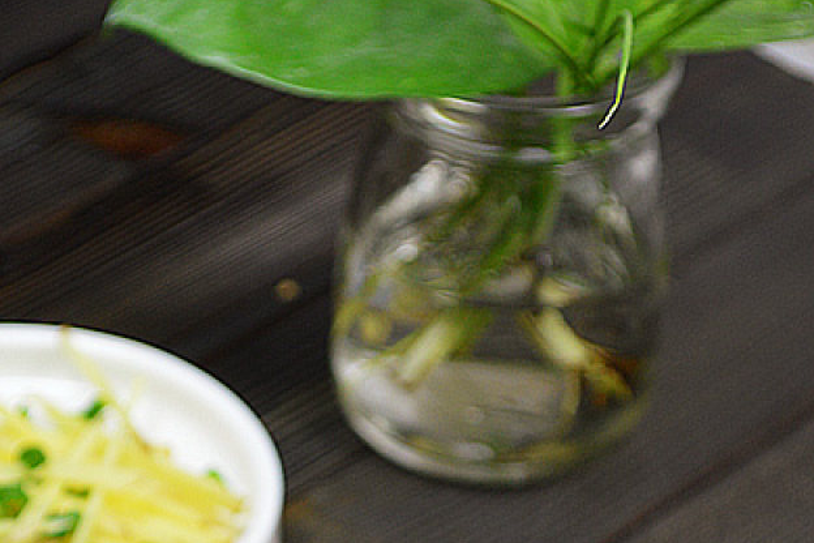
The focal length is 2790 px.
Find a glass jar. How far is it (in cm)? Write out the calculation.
Location: (502, 281)
Edge pixels: (433, 473), (565, 99)
Apparent size = √((565 − 433)² + (473 − 99)²) = 397 px
Actual size ≈ 7.9 cm
Distance from the camera = focal length × actual size ÷ apparent size = 2790 × 7.9 ÷ 397 = 55.5 cm
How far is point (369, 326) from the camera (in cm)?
56.8
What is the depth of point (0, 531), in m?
0.54
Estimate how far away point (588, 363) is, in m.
0.56
